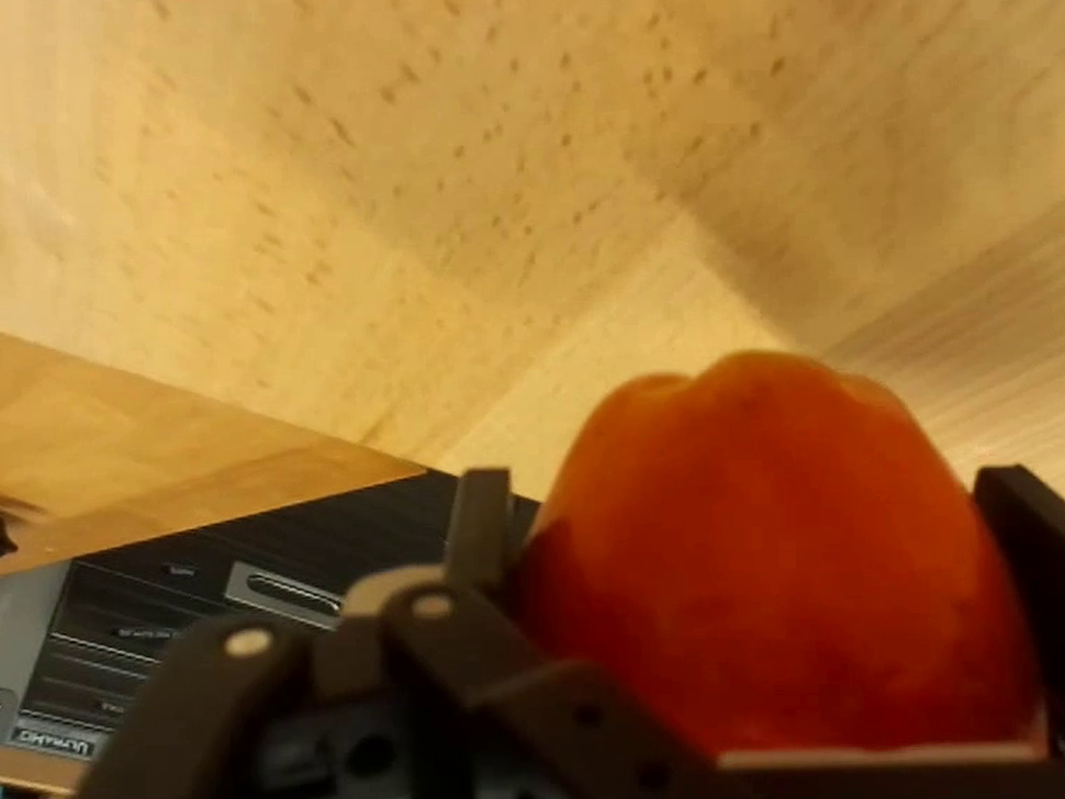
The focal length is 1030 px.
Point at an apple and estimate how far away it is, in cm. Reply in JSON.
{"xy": [777, 568], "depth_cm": 11.7}
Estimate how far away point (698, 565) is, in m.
0.118
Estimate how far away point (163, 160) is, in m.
0.169
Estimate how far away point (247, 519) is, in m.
1.353
